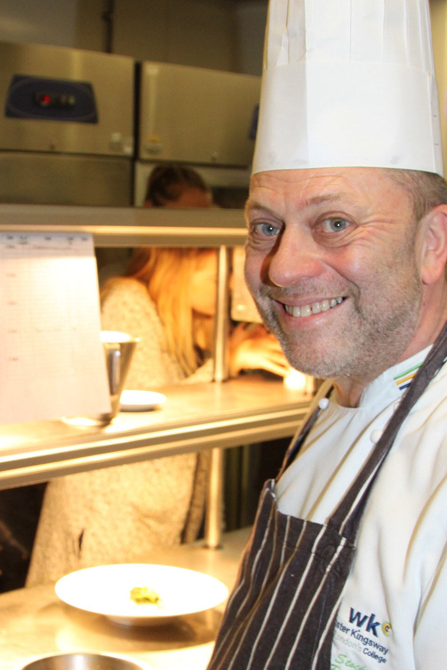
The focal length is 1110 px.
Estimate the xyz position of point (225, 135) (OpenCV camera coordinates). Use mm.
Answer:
(4, -642, 3686)

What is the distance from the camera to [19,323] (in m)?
1.56

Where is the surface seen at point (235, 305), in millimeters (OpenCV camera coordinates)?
(26, -61, 2382)

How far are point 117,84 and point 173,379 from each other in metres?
1.14

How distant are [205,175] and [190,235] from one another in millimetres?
1820

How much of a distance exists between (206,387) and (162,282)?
40cm

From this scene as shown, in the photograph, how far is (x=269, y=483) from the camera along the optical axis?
1298mm

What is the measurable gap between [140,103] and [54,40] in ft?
2.62

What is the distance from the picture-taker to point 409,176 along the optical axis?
3.74 ft

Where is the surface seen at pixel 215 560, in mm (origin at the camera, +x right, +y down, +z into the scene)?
(-16, 461, 2241)

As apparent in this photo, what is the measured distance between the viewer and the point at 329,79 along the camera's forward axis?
3.89ft

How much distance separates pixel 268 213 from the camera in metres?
1.15

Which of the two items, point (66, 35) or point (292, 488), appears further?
point (66, 35)

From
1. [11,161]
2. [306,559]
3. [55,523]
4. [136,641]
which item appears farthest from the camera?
[11,161]

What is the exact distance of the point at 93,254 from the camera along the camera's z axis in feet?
5.46

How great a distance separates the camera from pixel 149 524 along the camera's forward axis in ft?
7.95

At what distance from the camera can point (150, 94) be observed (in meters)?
3.40

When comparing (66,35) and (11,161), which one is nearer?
(11,161)

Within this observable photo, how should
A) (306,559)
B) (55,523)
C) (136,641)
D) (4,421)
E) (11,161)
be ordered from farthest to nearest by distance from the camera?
(11,161)
(55,523)
(136,641)
(4,421)
(306,559)

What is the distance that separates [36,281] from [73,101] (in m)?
1.68

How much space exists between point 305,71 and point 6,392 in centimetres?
62

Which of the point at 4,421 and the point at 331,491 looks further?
the point at 4,421

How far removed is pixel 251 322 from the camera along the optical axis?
2.44 meters
